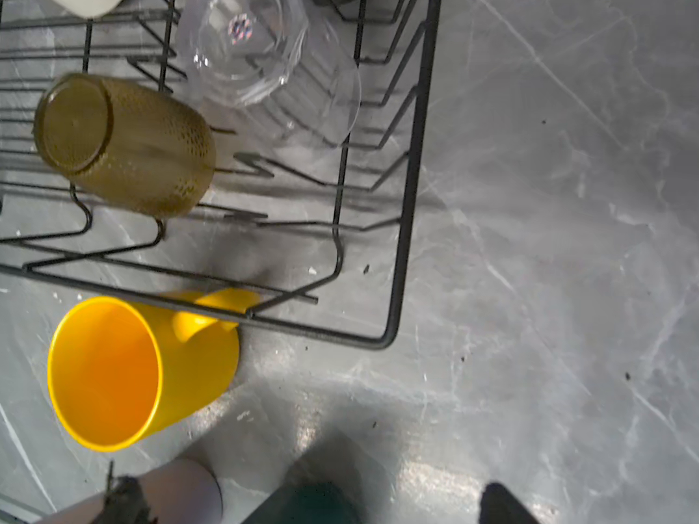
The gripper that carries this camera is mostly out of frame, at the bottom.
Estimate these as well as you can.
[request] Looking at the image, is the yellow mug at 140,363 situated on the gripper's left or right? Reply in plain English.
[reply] The yellow mug at 140,363 is positioned to the gripper's left.
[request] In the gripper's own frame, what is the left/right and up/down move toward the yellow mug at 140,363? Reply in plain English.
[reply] To center the yellow mug at 140,363 on the tool axis, the gripper moves 12.1 centimetres to the left and 12.1 centimetres down.
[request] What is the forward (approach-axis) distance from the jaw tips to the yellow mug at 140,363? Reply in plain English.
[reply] Along the tool axis, the yellow mug at 140,363 sits beyond the tool tip by 19.1 centimetres.
